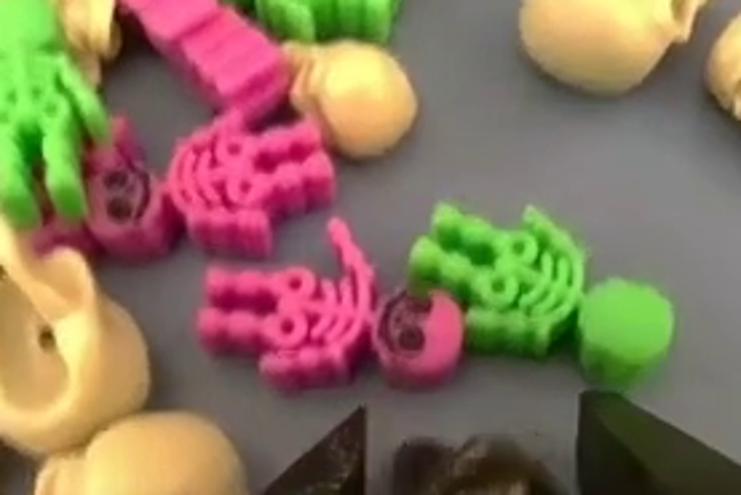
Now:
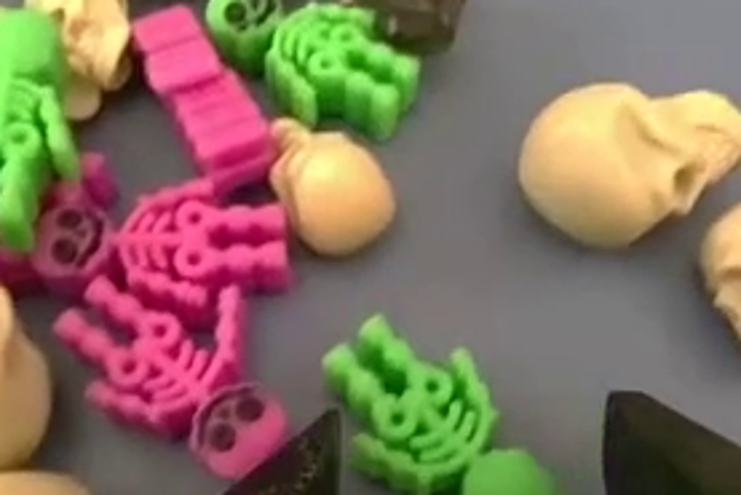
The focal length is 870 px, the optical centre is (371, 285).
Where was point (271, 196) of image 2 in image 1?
[296, 115]
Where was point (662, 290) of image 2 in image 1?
[680, 116]
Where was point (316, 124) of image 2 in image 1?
[317, 41]
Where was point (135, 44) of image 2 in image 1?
[122, 6]
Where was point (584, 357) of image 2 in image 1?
[628, 194]
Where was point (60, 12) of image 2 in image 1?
out of view
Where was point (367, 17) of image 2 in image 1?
out of view
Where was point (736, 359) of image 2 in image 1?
out of view
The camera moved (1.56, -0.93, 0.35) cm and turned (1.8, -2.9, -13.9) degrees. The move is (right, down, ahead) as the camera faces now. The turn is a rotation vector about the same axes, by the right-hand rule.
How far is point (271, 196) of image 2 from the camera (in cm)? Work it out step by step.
In image 1: (296, 115)
Lens distortion: small
With the camera's turn undone = (296, 115) rotated by (-1.8, 2.9, 13.9) degrees = (379, 136)
Shift in x = 379 - 271 = 108 px
Pixels from centre = 379 - 371 = 8 px
Depth = (focal length * move right - pixels from centre * move ahead) / shift = (870 * 1.56 - 8 * 0.35) / 108 = (1357.2 - 2.8) / 108 = 1354.4 / 108 = 12.5 cm
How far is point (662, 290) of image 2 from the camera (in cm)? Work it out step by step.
In image 1: (680, 116)
Lens distortion: small
With the camera's turn undone = (680, 116) rotated by (-1.8, 2.9, 13.9) degrees = (758, 226)
Shift in x = 758 - 662 = 96 px
Pixels from centre = 758 - 371 = 387 px
Depth = (focal length * move right - pixels from centre * move ahead) / shift = (870 * 1.56 - 387 * 0.35) / 96 = (1357.2 - 135.45) / 96 = 1221.75 / 96 = 12.7 cm
